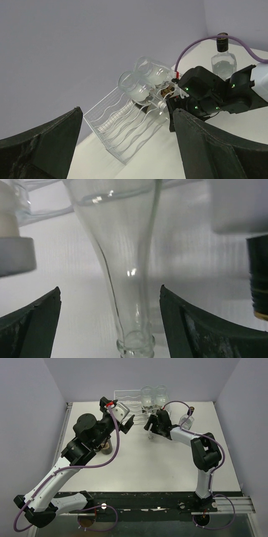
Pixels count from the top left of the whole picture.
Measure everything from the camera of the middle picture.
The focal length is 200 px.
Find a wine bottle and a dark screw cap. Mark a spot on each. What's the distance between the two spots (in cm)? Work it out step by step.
Wine bottle: pixel (121, 246), depth ≈ 20.0 cm
Dark screw cap: pixel (262, 279), depth ≈ 10.4 cm
Difference across the image ≈ 7.8 cm
Depth difference = 20.0 − 10.4 = 9.6 cm
Straight-line distance = √(difference across the image² + depth difference²) = √(7.8² + 9.6²) = 12.4 cm
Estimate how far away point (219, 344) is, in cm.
6.2
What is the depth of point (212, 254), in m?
0.165
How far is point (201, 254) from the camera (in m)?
0.169
